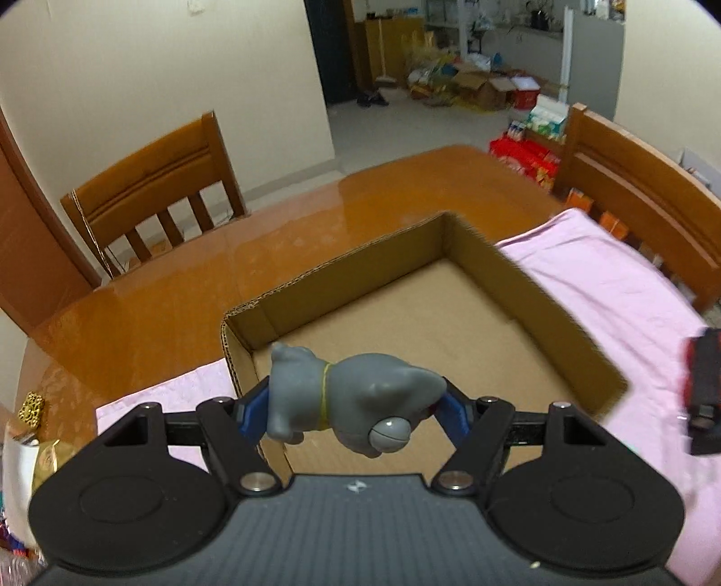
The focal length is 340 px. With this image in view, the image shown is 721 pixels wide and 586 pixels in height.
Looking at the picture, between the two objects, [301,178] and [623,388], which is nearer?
[623,388]

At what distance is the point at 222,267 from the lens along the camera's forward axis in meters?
0.431

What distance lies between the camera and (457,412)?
107 millimetres

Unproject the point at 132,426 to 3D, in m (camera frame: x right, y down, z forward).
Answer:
(-0.065, 0.036, 0.076)

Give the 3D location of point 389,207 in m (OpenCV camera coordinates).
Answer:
(0.046, -0.137, 0.465)

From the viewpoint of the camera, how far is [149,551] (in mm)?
34

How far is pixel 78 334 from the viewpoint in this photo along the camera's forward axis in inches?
15.47

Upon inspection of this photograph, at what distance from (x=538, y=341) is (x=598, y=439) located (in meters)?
0.226

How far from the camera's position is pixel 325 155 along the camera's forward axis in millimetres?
1981

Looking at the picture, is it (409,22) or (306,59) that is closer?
(306,59)

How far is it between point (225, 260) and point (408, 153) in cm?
194.7

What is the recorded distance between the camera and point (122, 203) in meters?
0.556

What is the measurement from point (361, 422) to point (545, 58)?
456.1cm

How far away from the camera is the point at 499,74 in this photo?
2450 millimetres

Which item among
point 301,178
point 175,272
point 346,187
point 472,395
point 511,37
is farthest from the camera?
point 511,37

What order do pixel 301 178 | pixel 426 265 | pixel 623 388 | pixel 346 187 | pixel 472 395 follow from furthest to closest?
pixel 301 178 > pixel 346 187 > pixel 426 265 > pixel 472 395 > pixel 623 388

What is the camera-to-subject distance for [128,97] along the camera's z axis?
1.177m

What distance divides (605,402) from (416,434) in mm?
159

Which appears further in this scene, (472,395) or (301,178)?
(301,178)

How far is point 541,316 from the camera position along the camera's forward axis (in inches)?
10.10

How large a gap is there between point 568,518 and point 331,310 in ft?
1.001

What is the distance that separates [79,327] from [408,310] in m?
0.503

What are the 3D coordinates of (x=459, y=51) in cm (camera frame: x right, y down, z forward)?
(112.0, -273.1, 276.0)
